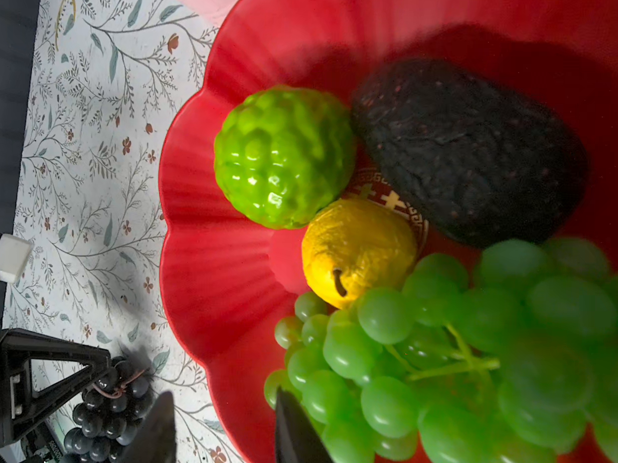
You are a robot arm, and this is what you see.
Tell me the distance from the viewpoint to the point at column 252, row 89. 20.5 centimeters
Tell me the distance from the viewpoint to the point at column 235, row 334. 21.3 centimeters
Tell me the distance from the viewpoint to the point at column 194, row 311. 21.5 centimeters
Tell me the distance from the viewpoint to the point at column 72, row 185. 36.0 centimeters
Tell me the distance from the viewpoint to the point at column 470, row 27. 16.3 centimeters
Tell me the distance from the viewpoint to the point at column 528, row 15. 14.6 centimeters
